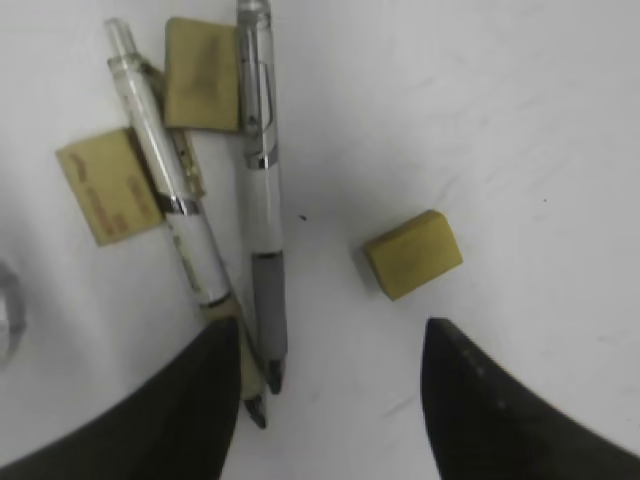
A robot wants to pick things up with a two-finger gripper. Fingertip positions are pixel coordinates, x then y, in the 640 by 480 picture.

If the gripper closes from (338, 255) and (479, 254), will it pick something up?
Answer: Yes

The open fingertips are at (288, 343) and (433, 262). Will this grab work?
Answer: No

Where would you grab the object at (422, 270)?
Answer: [[388, 201], [430, 299]]

